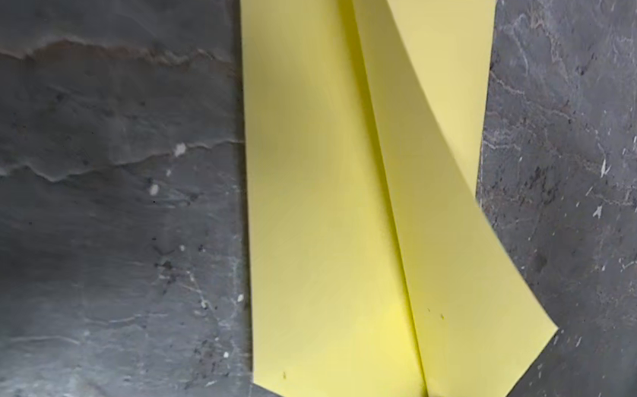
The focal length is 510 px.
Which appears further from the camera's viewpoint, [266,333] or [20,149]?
[266,333]

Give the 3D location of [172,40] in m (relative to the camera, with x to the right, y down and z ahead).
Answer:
(-0.030, -0.031, 0.110)

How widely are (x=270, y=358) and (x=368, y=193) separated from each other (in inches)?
2.07

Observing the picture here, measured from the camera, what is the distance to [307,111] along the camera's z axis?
135 mm

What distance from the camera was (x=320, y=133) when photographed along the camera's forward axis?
139 millimetres

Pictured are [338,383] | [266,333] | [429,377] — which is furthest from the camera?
[429,377]

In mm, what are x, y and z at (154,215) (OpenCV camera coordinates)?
(-35, 3, 118)

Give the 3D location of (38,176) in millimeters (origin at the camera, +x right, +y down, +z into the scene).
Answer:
(-52, -4, 102)

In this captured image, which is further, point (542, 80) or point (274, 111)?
point (542, 80)

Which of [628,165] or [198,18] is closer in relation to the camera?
[198,18]

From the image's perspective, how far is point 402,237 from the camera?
15.9cm

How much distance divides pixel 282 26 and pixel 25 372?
3.47 inches

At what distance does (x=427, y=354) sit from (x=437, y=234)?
0.05 m

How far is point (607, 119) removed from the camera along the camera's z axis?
0.835ft

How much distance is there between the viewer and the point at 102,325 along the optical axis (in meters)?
0.12

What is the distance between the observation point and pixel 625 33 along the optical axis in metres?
0.24

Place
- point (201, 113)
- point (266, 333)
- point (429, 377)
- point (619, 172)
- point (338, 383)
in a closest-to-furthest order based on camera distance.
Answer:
point (201, 113) < point (266, 333) < point (338, 383) < point (429, 377) < point (619, 172)

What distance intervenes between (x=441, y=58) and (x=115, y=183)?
105 millimetres

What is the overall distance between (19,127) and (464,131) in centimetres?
13.4

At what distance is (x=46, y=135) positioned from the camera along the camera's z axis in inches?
3.98

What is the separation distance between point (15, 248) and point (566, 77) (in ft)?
0.69

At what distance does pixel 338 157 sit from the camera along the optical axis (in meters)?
0.14

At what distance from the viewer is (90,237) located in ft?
0.36
